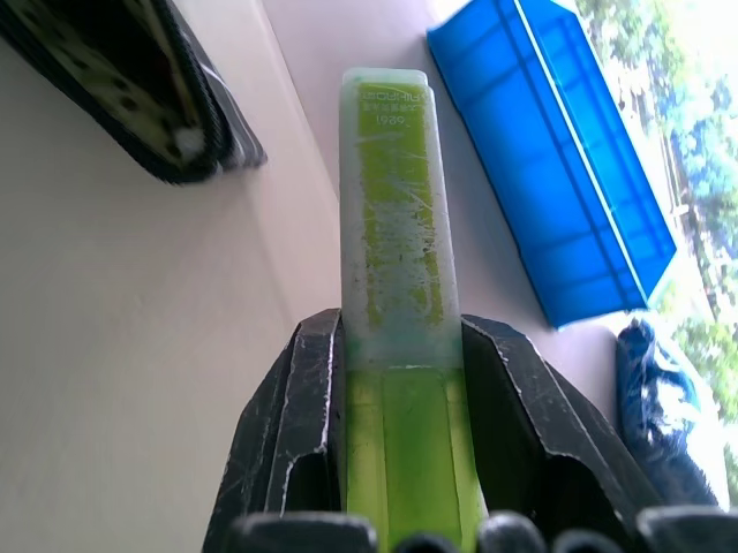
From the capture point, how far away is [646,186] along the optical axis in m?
0.517

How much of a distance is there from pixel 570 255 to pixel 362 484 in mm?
367

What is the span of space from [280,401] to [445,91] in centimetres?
42.0

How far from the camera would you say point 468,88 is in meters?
0.412

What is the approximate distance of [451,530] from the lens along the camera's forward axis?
75 millimetres

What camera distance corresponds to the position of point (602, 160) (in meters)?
0.534

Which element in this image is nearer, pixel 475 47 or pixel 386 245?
pixel 386 245

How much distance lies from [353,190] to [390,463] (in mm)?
55

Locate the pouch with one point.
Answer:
(126, 82)

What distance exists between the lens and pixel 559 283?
0.404 metres

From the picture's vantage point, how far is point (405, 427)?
0.263 ft

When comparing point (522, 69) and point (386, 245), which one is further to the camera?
point (522, 69)

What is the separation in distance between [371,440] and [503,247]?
0.364 m

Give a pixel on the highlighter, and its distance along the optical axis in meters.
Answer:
[393, 206], 0.095 meters

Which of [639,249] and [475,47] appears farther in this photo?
[639,249]

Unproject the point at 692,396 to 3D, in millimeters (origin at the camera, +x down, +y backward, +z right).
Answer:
(122, -457, 335)

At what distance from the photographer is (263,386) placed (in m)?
0.067

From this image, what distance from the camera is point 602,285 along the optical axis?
381 millimetres

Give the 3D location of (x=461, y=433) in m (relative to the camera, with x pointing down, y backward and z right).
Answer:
(0.028, -0.081, 0.018)
